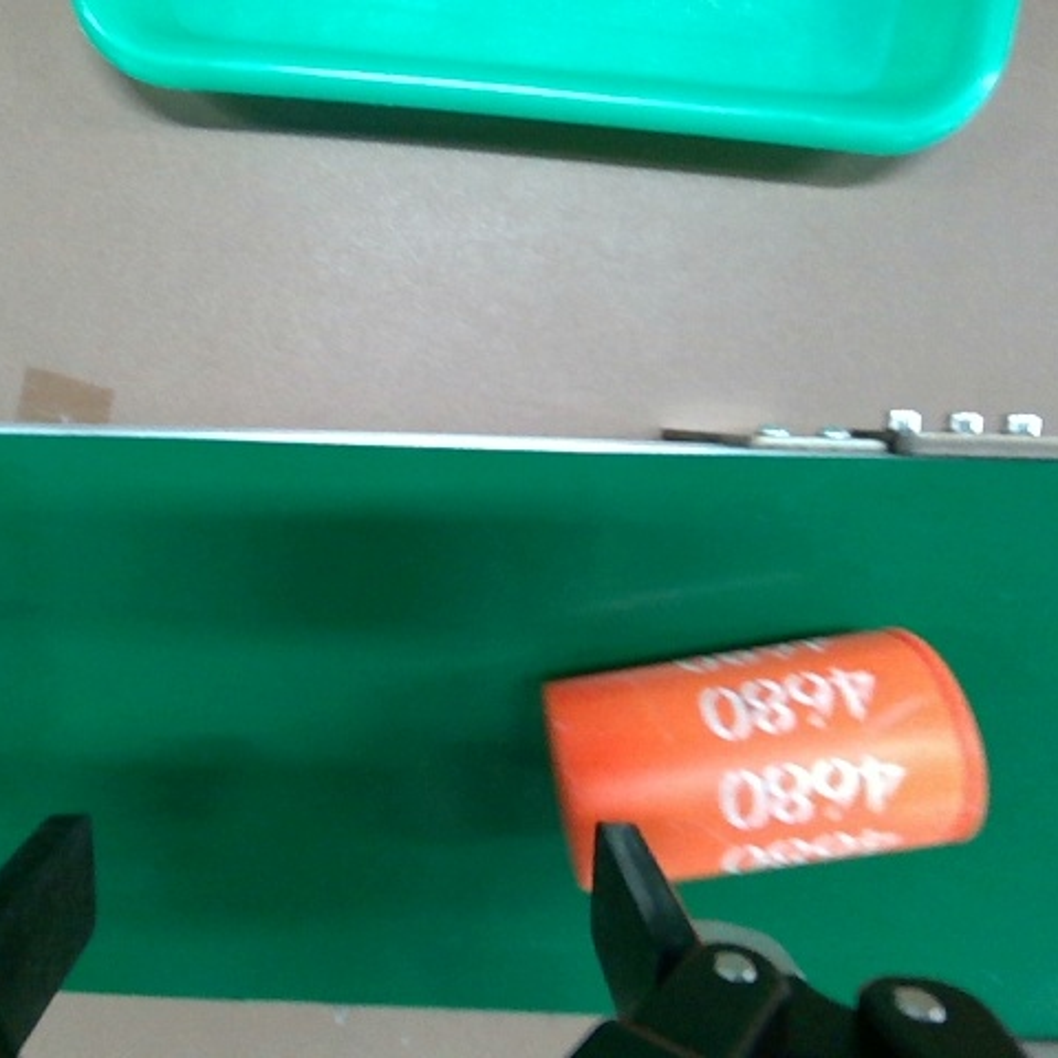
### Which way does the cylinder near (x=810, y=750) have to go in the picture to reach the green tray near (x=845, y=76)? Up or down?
up

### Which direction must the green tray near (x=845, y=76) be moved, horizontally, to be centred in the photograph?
left

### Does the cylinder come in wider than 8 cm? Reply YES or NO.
NO

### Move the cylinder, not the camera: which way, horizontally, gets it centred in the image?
left

